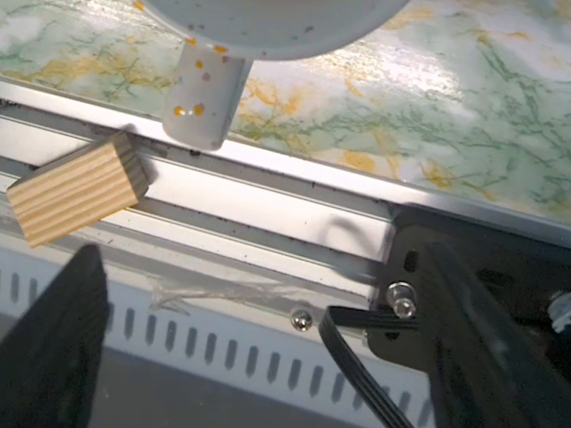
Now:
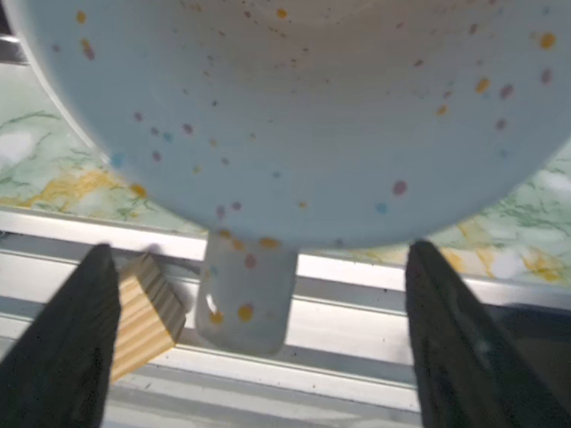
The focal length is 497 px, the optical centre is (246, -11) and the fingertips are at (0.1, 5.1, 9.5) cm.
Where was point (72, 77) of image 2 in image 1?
out of view
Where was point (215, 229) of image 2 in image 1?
[185, 37]
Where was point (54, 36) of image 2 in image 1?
out of view
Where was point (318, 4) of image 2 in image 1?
out of view
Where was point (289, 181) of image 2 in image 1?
[239, 22]
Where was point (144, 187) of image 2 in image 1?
[138, 6]
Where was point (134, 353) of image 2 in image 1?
[104, 205]
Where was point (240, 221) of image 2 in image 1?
[202, 35]
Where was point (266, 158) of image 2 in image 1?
[221, 12]
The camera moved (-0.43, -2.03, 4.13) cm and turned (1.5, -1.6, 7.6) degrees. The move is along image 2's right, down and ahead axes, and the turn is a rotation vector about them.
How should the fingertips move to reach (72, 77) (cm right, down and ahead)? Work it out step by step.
Same point in image 1: out of view, so can't triangulate
Depth ≈ 7.7 cm
Right of the camera = (x - centre x) · depth / focal length = (72 - 246) · 7.7 / 497 = -2.7 cm
Down from the camera = (y - centre y) · depth / focal length = (77 - (-11)) · 7.7 / 497 = 1.4 cm
From the fingertips = (right, down, depth) - fingertips = (-2.7, 1.4, 7.7) - (0.1, 5.1, 9.5) = (-2.8, -3.7, -1.8) cm
Between the fingers? no
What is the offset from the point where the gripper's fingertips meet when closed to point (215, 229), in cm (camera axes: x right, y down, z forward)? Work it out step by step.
Same point in image 1: (185, 37)
Lens distortion: small
Without the rotation = (185, 37) rotated by (-1.5, 1.6, -7.6) degrees = (207, 57)
Disparity in y = 57 - 229 = -172 px
Pixels from centre = 57 - (-11) = 68 px
Depth = (focal length · move down - pixels from centre · move ahead) / disparity = (497 · (-2.03) - 68 · 4.13) / (-172) = (-1008.91 - 280.84) / (-172) = -1289.75 / (-172) = 7.5 cm
Right of the camera ≈ -0.5 cm
Down from the camera ≈ 3.4 cm
From the fingertips = (right, down, depth) - fingertips = (-0.5, 3.4, 7.5) - (0.1, 5.1, 9.5) = (-0.6, -1.7, -2.0) cm
Between the fingers? no
